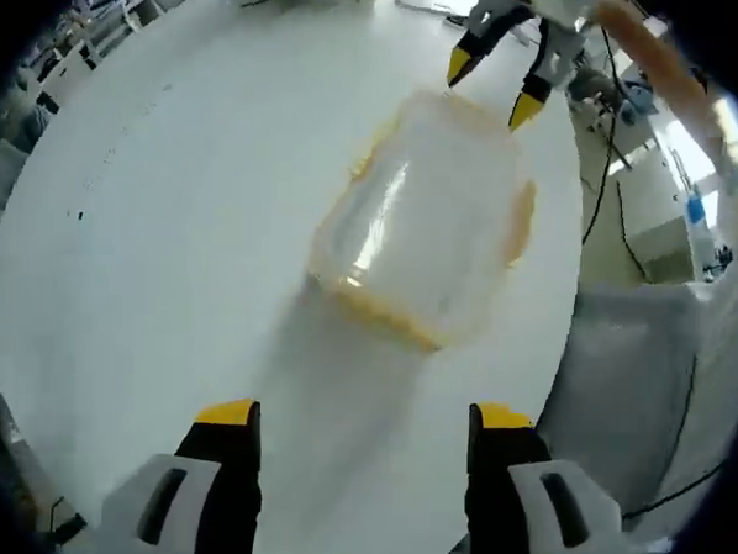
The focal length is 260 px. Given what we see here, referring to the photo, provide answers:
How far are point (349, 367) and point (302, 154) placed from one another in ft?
0.623

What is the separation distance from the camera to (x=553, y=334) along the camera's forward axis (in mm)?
231

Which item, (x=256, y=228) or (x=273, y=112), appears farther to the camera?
(x=273, y=112)

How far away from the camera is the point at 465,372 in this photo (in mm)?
207

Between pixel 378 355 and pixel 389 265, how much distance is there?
0.237 ft

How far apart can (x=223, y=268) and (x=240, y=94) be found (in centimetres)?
21.4

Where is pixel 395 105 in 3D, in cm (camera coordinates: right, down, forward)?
(3.0, -19.4, 24.8)

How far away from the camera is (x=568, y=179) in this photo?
0.929 feet

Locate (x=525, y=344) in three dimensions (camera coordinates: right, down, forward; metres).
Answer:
(0.157, 0.067, 0.222)

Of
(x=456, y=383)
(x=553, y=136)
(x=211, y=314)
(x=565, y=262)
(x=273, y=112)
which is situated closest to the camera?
(x=211, y=314)

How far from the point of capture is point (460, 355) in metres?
0.208

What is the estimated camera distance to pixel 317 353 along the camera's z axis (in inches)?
7.45

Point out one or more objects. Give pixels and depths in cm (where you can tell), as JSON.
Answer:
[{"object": "white table", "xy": [186, 201], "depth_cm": 19.2}, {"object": "clear plastic food container", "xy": [427, 220]}]

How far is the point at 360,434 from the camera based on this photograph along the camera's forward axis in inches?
7.17

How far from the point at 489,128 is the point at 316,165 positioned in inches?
8.80

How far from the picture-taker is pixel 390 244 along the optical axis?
215mm

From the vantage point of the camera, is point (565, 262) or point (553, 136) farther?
point (553, 136)

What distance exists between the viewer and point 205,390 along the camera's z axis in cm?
16.6
